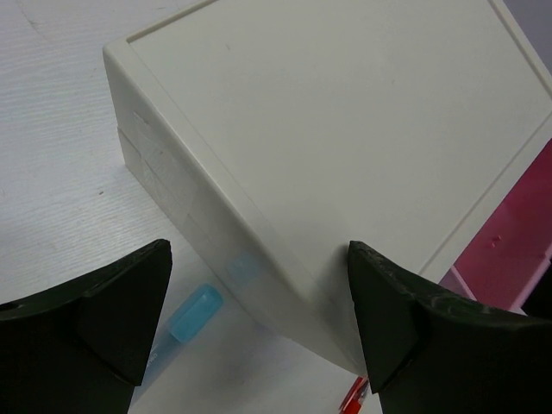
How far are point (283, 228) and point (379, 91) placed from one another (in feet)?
0.28

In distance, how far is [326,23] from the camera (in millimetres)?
159

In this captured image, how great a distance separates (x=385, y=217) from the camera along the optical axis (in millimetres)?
157

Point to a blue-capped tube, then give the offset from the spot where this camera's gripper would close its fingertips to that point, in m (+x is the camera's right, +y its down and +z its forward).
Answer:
(191, 313), offset (-0.055, 0.063, 0.113)

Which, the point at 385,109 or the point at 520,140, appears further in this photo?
the point at 520,140

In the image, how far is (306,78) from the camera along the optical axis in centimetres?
15.1

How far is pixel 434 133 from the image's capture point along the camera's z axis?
0.580 ft

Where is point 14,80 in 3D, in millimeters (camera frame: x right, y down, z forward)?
(-196, -99, 256)

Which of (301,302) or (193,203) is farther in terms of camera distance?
(193,203)

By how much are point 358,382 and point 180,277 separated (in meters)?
0.19

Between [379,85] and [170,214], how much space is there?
170 mm

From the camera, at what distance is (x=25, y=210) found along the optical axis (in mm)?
246

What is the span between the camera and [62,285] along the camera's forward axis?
0.09 meters

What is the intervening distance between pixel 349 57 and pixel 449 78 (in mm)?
68

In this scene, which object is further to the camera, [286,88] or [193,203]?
[193,203]

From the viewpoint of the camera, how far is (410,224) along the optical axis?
16.2cm

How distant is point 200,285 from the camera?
0.28m

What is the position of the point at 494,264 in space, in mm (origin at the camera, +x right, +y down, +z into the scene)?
(159, 38, 237)
